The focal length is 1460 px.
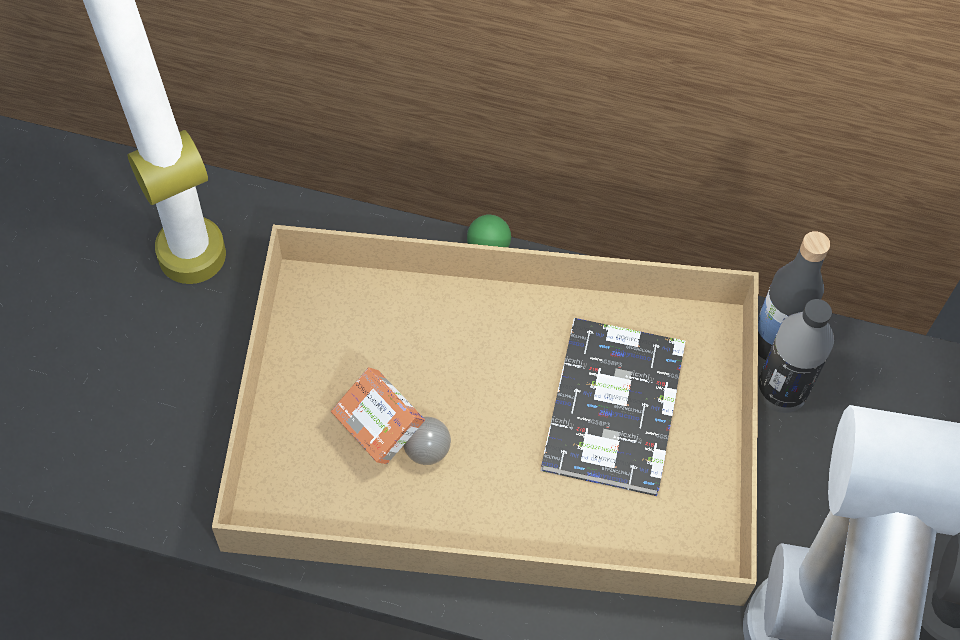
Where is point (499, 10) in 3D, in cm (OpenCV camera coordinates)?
(2.8, -43.9, 206.3)

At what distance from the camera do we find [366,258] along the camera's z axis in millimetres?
1836

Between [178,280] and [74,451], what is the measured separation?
0.831 feet

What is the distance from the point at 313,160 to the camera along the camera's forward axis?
2517 millimetres

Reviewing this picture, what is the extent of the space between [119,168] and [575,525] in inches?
30.30

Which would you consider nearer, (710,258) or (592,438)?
(592,438)

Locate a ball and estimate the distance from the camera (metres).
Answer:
[429, 442], 1.681 metres

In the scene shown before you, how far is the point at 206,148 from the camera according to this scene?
257.4cm

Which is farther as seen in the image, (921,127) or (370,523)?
(921,127)

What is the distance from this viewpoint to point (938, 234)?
223.8 centimetres

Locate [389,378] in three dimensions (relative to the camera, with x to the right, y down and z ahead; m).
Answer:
(-0.111, 0.072, 1.780)

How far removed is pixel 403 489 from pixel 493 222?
361 mm

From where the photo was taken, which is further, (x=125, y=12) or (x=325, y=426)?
(x=325, y=426)

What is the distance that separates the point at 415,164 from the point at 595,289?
2.261ft

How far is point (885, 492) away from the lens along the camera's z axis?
1250mm

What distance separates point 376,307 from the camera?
182.8 cm

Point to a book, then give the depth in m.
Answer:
(614, 407), 1.749 m

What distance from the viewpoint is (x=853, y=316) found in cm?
249.4

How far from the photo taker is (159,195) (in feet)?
5.47
